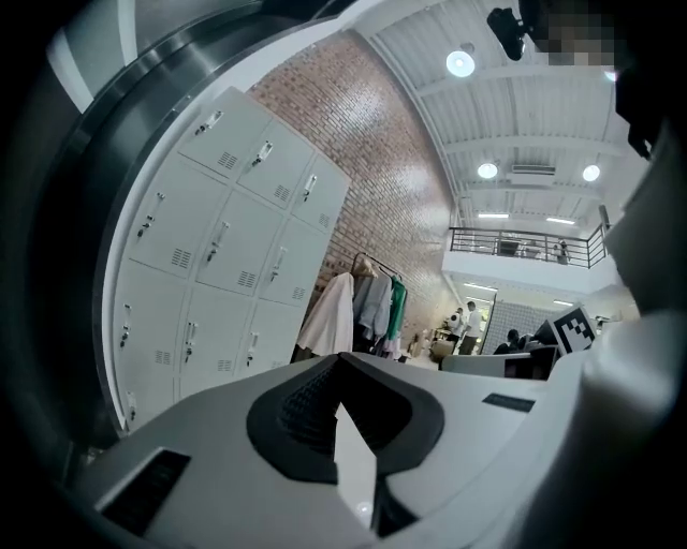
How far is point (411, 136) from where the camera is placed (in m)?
2.421

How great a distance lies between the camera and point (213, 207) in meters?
0.527

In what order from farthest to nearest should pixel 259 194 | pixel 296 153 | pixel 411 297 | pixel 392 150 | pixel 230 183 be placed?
1. pixel 411 297
2. pixel 392 150
3. pixel 296 153
4. pixel 259 194
5. pixel 230 183

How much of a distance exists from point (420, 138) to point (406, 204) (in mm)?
1902

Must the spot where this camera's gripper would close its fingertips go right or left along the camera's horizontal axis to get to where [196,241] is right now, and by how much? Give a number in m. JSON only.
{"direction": "left", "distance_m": 0.576}

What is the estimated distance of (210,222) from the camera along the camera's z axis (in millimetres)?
532

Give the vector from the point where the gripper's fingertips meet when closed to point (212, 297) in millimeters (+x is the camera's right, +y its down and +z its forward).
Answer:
(-552, 54, 460)

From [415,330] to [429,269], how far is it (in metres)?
1.545

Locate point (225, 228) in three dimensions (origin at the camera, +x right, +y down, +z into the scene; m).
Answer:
(-0.479, -0.180, 0.578)

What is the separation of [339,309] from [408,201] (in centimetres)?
223.5

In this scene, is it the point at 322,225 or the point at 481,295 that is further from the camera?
the point at 481,295

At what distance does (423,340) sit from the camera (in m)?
3.819

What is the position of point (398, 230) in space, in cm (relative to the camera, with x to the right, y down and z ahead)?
(87.0, -64.3, 234.4)

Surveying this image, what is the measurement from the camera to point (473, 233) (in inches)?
175.91

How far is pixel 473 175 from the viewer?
13.809 feet

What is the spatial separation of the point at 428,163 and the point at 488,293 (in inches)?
199.26

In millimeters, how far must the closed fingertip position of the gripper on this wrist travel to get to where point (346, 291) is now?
1222

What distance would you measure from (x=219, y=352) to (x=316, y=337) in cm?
72.9

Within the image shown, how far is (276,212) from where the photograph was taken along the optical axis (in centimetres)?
72.0

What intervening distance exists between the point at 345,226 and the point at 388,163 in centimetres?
128.2

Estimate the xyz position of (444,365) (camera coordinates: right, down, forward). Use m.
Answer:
(0.121, 0.110, 0.156)

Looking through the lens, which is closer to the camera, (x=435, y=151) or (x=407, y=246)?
(x=407, y=246)

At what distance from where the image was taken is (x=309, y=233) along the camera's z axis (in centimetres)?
86.3

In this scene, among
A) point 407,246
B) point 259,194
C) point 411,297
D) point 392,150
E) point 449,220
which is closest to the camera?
point 259,194

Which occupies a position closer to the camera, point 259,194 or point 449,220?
point 259,194

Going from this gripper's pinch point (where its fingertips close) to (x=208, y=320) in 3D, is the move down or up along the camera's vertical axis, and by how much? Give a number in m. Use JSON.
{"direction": "down", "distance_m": 0.153}

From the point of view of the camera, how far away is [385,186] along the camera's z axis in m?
1.985
